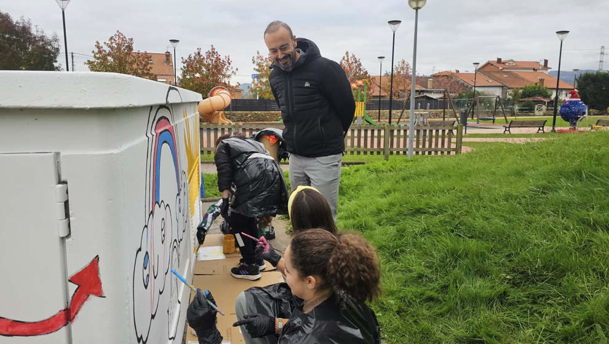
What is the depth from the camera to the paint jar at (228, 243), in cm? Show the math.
Opposite edges: (228, 234), (229, 254)
Physical span parallel to the image plane ≈ 20.4 cm
Span in pixels = sqrt((229 - 228)^2 + (254 - 234)^2) = 20 px
Focal length ≈ 420 px
Depth = focal length * physical span / span in pixels = 420 * 20.4 / 20 = 428.4 cm
